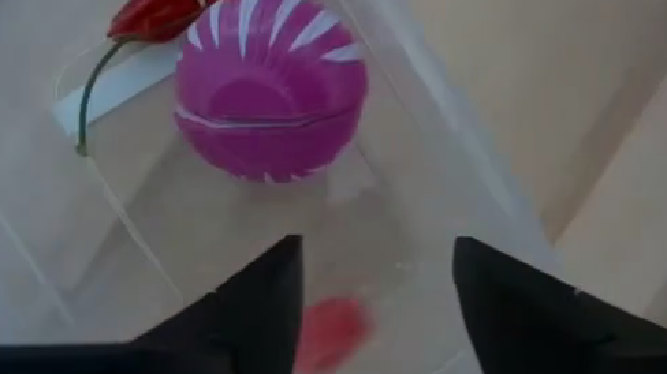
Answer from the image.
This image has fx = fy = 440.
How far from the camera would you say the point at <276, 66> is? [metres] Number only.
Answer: 0.110
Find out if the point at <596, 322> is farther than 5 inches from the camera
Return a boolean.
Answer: false
